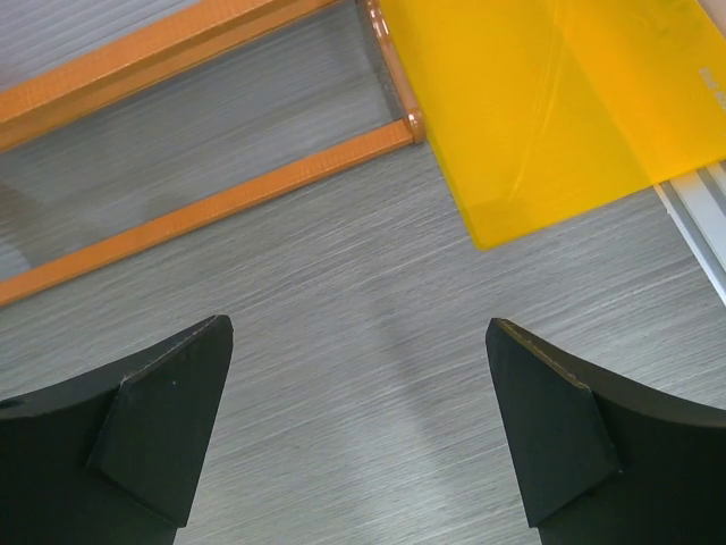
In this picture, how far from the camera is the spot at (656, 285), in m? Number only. 0.321
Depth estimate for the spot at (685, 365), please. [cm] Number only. 30.6
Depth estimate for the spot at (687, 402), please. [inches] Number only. 3.1
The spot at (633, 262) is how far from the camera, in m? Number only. 0.328
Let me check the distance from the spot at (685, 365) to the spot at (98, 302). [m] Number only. 0.485
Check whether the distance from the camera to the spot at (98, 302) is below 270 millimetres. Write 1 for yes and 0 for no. 0
